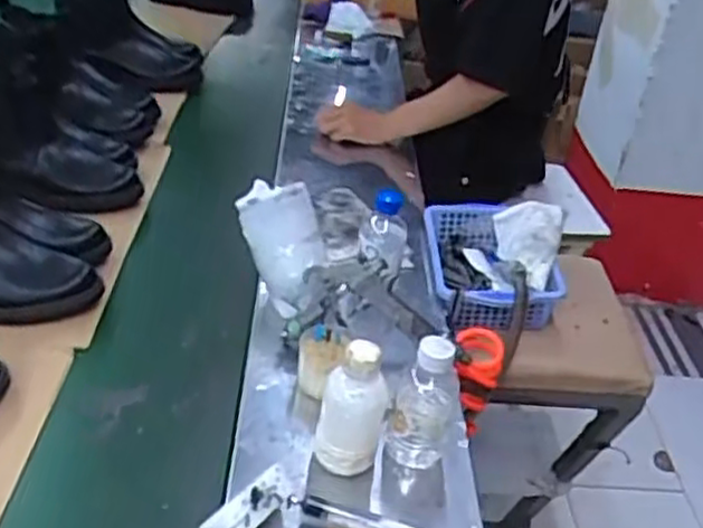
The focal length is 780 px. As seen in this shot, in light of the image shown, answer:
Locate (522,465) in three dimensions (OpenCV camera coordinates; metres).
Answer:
(0.292, 0.345, 1.310)

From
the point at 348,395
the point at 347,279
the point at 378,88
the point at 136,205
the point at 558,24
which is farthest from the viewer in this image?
the point at 378,88

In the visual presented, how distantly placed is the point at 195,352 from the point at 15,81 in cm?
53.2

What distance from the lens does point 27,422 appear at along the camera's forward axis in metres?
0.792

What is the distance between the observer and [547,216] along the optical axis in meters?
1.108

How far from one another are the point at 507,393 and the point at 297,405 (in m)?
0.304

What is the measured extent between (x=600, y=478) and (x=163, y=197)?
1204 millimetres

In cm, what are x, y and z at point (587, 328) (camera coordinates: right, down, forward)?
(32.0, 8.7, 104.0)

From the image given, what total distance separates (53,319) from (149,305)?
10.8cm

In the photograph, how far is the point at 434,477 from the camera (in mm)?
738

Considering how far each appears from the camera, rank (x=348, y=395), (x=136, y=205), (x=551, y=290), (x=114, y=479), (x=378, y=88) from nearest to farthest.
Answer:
(x=348, y=395) → (x=114, y=479) → (x=551, y=290) → (x=136, y=205) → (x=378, y=88)

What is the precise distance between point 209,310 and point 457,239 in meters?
0.394

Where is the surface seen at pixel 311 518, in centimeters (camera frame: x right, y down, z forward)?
(-3.5, 22.1, 67.4)

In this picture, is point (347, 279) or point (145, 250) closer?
point (347, 279)

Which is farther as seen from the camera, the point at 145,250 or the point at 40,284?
the point at 145,250

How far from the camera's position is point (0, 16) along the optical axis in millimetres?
1343

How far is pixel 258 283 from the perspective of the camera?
93.3 centimetres

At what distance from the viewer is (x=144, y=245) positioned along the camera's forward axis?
1.093 meters

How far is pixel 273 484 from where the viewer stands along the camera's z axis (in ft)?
2.163

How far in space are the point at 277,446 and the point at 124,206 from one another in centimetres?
54.6

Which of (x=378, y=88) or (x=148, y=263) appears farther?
(x=378, y=88)

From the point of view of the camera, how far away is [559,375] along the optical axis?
986 mm

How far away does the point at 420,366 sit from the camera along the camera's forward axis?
2.279ft
